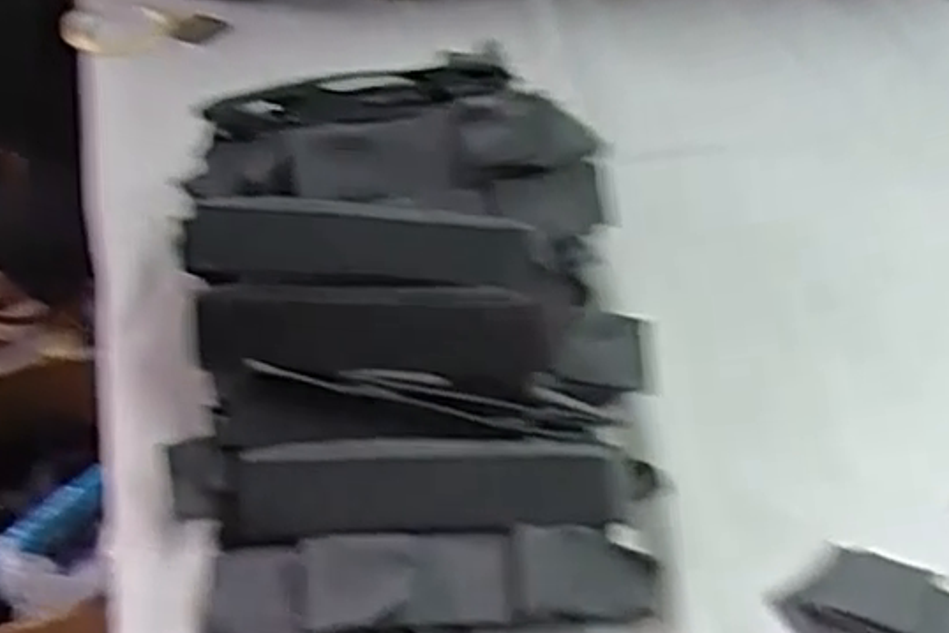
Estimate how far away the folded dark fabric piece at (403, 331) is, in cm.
61.9
